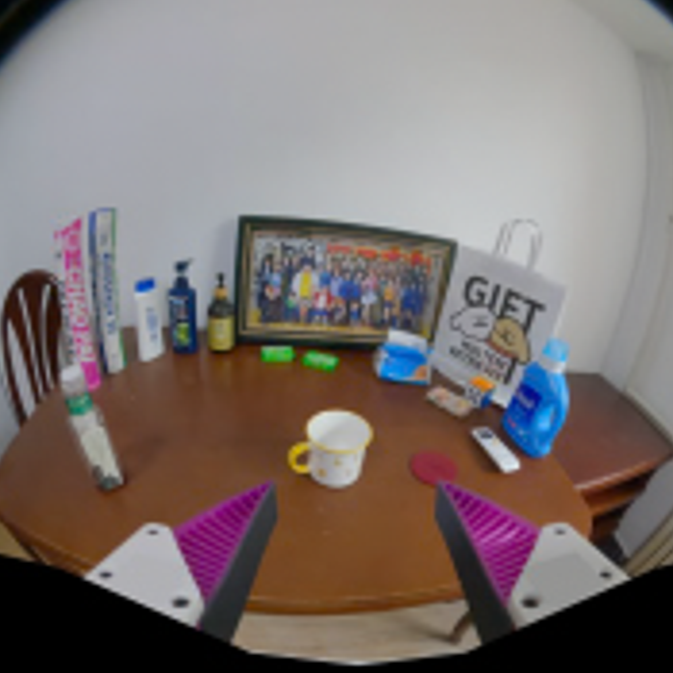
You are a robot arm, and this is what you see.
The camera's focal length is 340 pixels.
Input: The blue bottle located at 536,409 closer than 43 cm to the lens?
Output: No
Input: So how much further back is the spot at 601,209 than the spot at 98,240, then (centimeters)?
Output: Roughly 35.6 cm
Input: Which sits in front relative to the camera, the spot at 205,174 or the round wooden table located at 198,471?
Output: The round wooden table located at 198,471
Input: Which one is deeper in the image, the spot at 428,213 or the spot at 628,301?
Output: The spot at 628,301
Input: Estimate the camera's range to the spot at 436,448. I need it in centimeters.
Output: Roughly 60.2 cm
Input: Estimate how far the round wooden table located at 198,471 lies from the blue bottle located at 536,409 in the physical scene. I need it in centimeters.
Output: Roughly 64.3 cm
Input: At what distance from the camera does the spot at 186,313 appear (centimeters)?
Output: Roughly 76.5 cm
